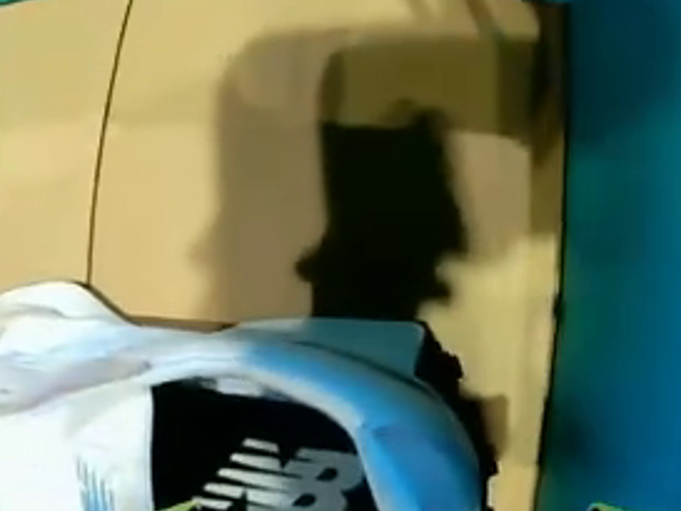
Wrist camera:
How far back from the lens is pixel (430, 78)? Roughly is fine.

The depth is 22 cm.

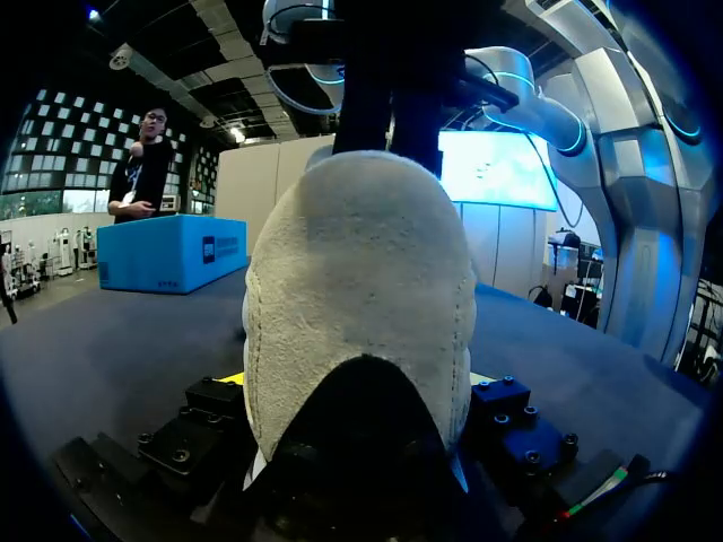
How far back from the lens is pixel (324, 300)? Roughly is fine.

The depth is 7 cm.

